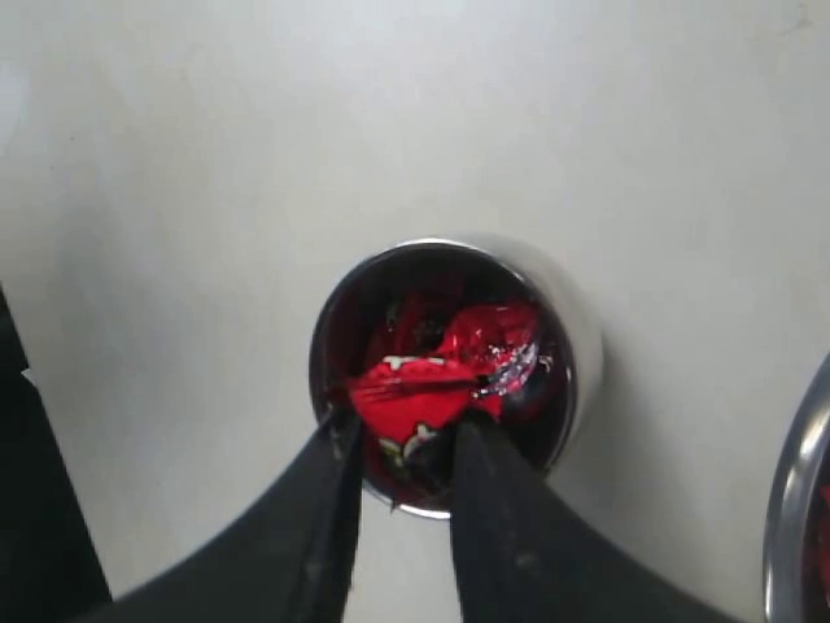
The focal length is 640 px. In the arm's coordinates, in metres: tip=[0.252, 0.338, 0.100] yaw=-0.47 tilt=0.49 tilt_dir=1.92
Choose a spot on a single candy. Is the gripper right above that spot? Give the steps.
Single candy: at (415, 388)
Going straight down, the gripper lands at: (410, 453)
Offset right in the image ≈ 0.001 m
Offset up in the image ≈ 0.012 m
Image right, in the arm's axes = (cos(yaw), sin(yaw)) = (cos(-0.47), sin(-0.47)) = (0.892, -0.453)
Image up, in the arm's axes = (-sin(yaw), cos(yaw)) = (0.453, 0.892)
Move = offset right · image right + offset up · image up = 0.001 · (0.892, -0.453) + 0.012 · (0.453, 0.892) = (0.006, 0.010) m
Goal = tip + move = (0.252, 0.338) + (0.006, 0.010) = (0.258, 0.348) m
Length of the move = √(0.006² + 0.010²) = 0.012 m
Lined up (within 0.02 m)? 0.012 < 0.02, so yes
